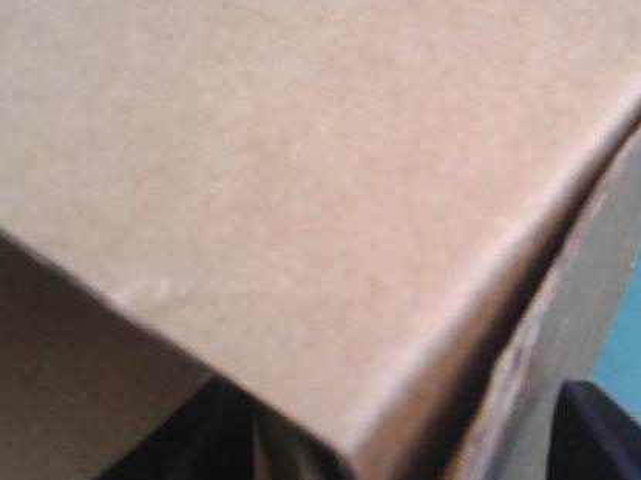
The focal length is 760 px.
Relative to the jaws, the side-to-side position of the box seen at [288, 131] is fifteen millimetres left.
